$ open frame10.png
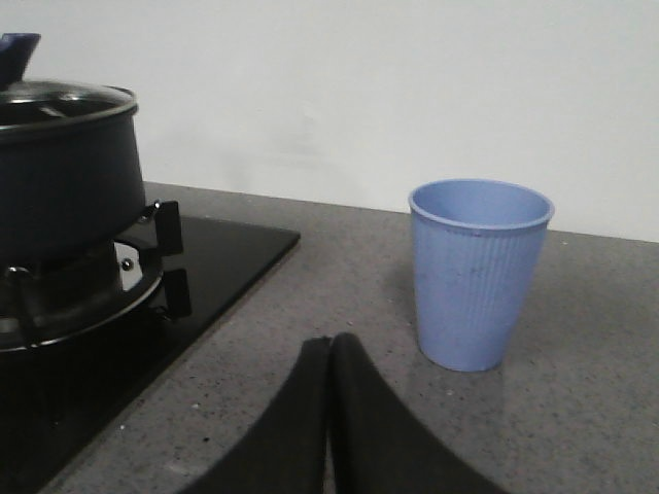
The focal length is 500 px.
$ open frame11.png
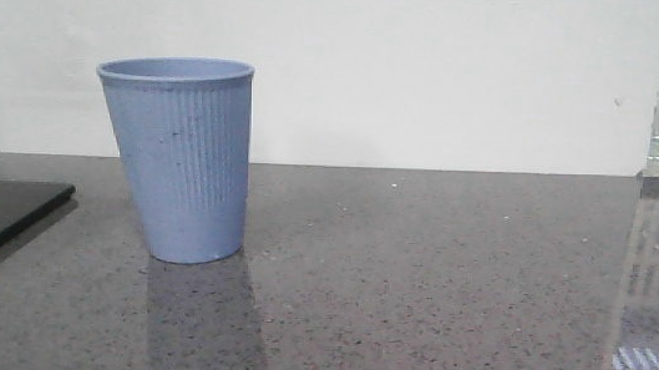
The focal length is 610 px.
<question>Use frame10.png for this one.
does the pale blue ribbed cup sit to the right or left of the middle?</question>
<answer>Right.</answer>
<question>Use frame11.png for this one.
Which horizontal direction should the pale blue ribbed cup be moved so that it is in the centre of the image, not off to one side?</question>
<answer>Right.</answer>
